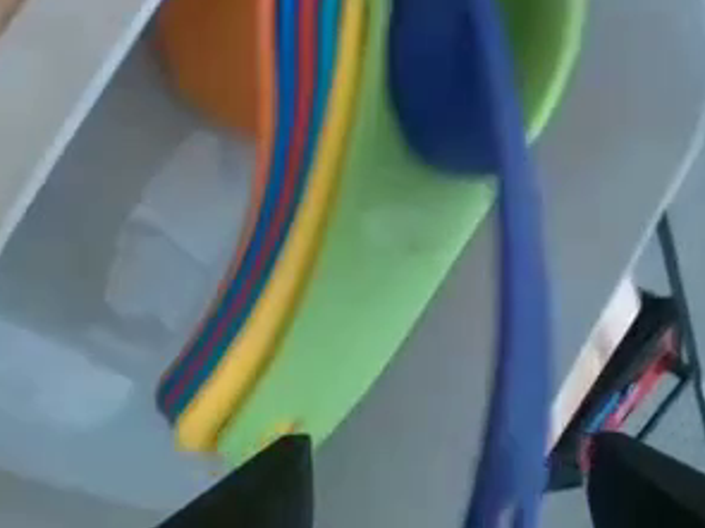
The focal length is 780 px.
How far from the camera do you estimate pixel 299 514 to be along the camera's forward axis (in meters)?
0.090

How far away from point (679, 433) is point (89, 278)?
3274 mm

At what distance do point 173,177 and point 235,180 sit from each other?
19 mm

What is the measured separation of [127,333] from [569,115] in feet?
0.434

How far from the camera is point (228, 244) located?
0.217 meters

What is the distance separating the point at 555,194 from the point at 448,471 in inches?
3.20

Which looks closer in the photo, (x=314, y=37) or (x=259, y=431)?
(x=314, y=37)

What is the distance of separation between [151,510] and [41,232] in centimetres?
9.2

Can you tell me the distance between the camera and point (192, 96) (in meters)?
0.193

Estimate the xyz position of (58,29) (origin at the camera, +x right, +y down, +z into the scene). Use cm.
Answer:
(-5.2, -4.1, 14.2)

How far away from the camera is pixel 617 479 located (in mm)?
91

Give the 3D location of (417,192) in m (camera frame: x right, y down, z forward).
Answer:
(0.013, -0.014, 0.159)

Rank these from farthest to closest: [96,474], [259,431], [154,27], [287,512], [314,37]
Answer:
[96,474]
[154,27]
[259,431]
[314,37]
[287,512]

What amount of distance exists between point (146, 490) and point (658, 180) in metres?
0.174

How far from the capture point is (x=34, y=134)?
5.01 inches

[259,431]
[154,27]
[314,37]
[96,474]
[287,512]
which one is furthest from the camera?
[96,474]

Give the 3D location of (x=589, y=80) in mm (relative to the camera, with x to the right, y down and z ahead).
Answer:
(64, -49, 210)

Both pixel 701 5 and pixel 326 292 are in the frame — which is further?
pixel 701 5

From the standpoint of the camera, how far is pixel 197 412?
0.152m

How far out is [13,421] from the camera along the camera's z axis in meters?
0.189

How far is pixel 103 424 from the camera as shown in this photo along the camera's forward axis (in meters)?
0.207

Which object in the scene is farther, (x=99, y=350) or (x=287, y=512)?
(x=99, y=350)

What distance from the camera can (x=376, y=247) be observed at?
0.519 feet
